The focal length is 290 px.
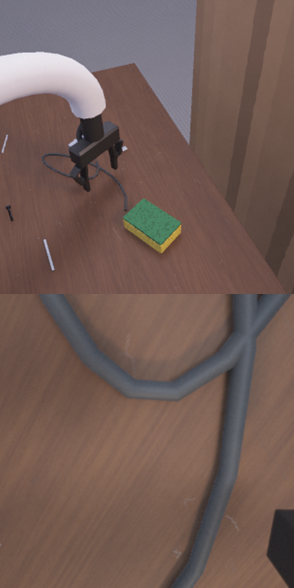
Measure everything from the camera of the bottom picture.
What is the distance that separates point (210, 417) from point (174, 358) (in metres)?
0.023

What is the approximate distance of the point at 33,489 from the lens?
0.100 m

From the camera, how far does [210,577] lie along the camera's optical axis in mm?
116

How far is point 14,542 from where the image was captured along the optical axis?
10.6cm

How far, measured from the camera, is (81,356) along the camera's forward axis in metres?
0.083

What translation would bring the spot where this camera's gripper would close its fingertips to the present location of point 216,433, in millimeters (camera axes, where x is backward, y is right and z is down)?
(-22, 30, -27)

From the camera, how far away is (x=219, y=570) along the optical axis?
0.116 metres

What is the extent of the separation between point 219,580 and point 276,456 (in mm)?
55

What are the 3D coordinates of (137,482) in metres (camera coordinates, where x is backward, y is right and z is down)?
(-0.102, -0.003, 0.015)

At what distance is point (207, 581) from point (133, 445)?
65 mm

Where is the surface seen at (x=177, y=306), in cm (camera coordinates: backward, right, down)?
(-8.6, 0.9, -4.0)

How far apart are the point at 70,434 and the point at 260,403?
64 millimetres

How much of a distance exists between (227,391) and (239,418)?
0.010 meters

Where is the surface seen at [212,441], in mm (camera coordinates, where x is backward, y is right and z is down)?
(-100, 22, 0)

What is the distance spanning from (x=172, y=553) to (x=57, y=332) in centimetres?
8.9

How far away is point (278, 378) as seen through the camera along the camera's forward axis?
0.311 feet

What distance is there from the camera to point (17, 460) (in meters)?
0.097

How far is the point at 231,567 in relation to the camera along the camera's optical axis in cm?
11.6

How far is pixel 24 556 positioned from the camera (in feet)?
0.355
